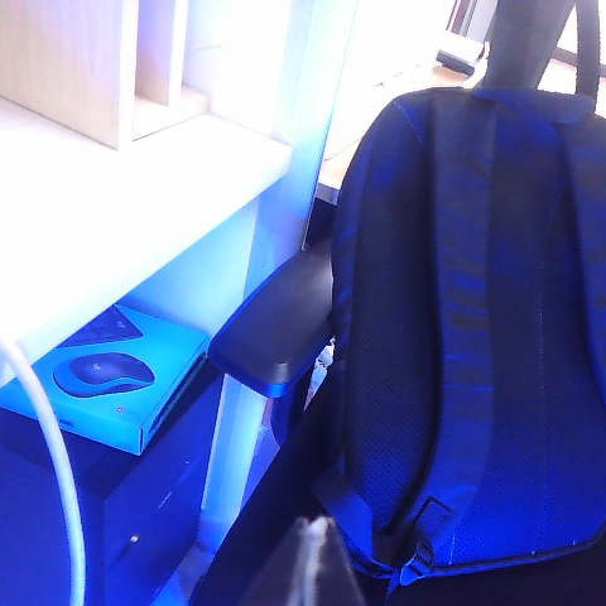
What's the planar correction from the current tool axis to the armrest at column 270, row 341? left: 7.6 cm, down: 16.8 cm
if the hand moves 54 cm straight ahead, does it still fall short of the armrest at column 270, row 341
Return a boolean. false
